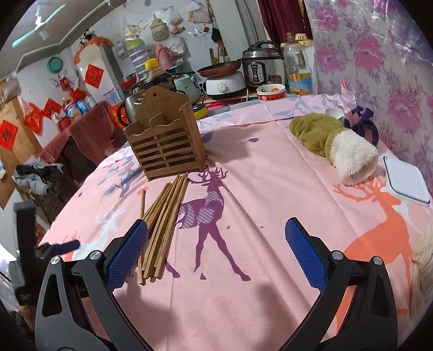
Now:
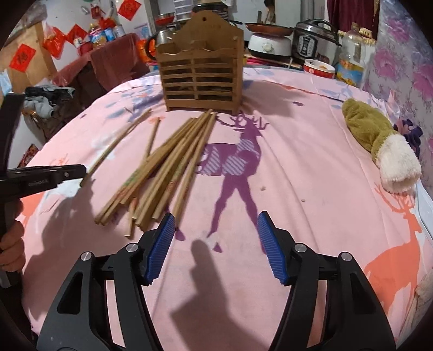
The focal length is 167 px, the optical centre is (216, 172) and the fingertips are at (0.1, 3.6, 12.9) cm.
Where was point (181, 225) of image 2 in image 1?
[175, 267]
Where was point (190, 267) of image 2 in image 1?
[187, 294]
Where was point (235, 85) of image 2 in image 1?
[193, 148]
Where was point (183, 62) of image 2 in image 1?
[149, 139]
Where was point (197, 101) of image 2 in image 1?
[169, 168]
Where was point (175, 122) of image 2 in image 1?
[157, 190]
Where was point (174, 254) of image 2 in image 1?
[175, 287]
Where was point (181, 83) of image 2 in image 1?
[152, 157]
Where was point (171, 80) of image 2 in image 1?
[144, 156]
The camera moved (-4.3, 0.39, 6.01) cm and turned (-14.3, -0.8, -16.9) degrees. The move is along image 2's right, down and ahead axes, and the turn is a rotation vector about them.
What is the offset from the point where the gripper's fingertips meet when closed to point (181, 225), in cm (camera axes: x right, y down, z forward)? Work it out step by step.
Same point in image 1: (175, 267)
Lens distortion: too large to triangulate
Estimated depth ≈ 14.6 cm
Right of the camera ≈ -3.2 cm
Down from the camera ≈ 4.9 cm
Offset = (right, down, depth) - fingertips = (-3.2, 4.9, 14.6) - (0.1, 3.6, 12.9) = (-3.3, 1.3, 1.7) cm
Would closing now pinch that exact spot? maybe
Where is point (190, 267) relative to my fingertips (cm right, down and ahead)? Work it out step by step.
Same point in image 1: (187, 294)
Lens distortion: too large to triangulate
Estimated depth ≈ 11.9 cm
Right of the camera ≈ -2.2 cm
Down from the camera ≈ 7.8 cm
Offset = (right, down, depth) - fingertips = (-2.2, 7.8, 11.9) - (0.1, 3.6, 12.9) = (-2.3, 4.2, -1.0) cm
Would closing now pinch that exact spot? no
